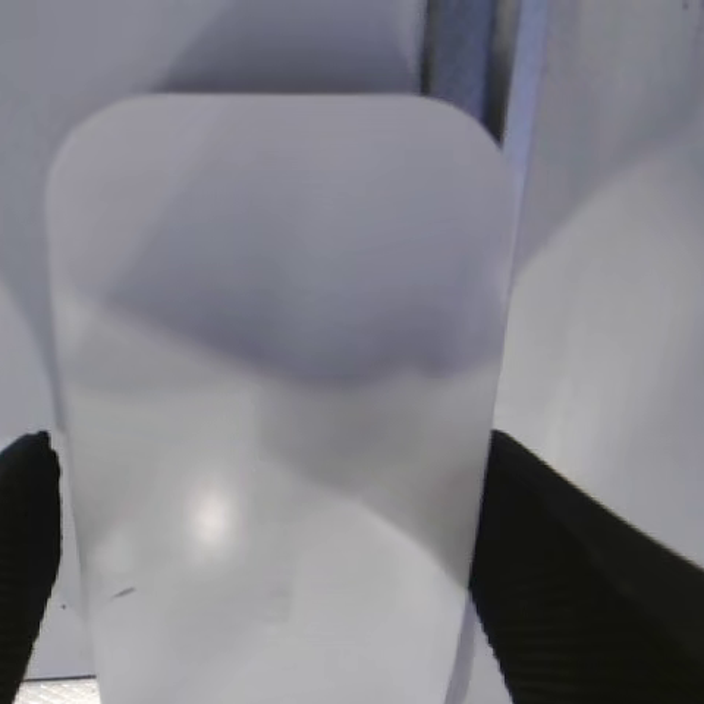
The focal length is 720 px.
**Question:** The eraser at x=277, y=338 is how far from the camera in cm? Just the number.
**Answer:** 9.9

